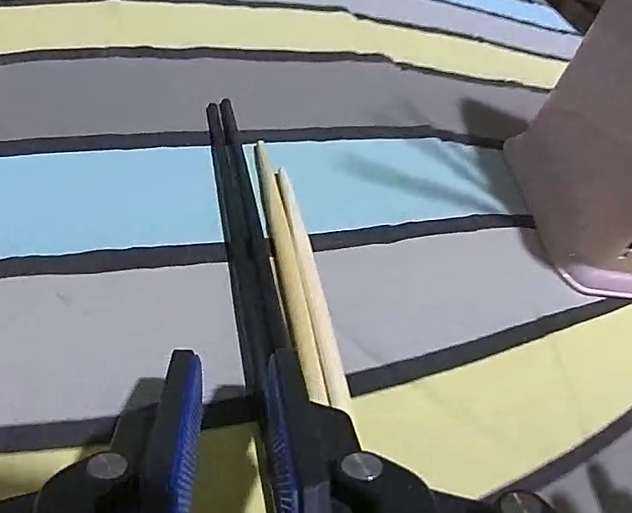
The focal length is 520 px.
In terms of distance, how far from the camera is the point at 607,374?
0.196 metres

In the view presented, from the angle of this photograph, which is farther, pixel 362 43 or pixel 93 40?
pixel 362 43

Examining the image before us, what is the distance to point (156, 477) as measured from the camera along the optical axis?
0.077m

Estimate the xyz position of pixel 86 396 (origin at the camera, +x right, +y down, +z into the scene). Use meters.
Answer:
(-0.059, 0.038, 0.124)

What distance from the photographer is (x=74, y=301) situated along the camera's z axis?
137 millimetres

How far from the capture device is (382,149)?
22.2cm

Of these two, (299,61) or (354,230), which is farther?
(299,61)

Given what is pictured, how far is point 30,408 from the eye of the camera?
11.6cm

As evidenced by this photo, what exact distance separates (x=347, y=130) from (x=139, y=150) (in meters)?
0.091

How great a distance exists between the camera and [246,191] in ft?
0.600

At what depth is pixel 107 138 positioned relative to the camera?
0.570 ft

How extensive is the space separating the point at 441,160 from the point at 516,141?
0.062m

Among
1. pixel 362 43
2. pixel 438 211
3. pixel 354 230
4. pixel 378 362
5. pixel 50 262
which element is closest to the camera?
pixel 50 262

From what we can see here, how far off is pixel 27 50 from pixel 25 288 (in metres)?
0.117

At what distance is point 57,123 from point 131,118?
28 millimetres

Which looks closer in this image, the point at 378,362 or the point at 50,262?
the point at 50,262

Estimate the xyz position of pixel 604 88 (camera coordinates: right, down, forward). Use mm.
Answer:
(133, -72, 202)

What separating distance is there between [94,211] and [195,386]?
78 millimetres

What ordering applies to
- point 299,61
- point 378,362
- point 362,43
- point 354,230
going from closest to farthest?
point 378,362 < point 354,230 < point 299,61 < point 362,43

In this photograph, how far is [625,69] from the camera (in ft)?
0.616

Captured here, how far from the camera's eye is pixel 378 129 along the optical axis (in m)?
0.229

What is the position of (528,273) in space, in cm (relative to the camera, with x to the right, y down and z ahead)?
(9.2, 0.8, 21.3)

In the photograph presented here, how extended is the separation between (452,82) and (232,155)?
15.7 centimetres
